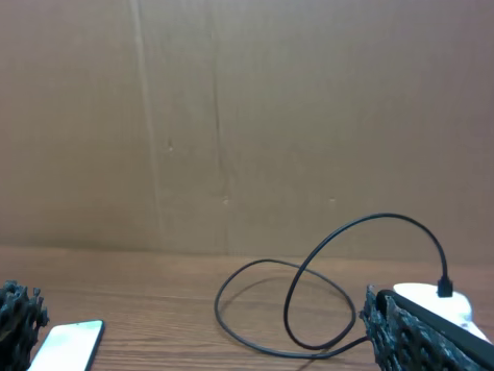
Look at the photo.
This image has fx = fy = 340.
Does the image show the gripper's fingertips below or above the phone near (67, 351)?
The gripper's fingertips appear above the phone near (67, 351) in the image.
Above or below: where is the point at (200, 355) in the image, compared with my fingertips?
The point at (200, 355) appears below the fingertips in the image.
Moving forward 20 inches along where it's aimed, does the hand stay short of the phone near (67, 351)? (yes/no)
no
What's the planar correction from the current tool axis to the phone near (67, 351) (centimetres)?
You'd move 18.0 centimetres left and 30.0 centimetres down.
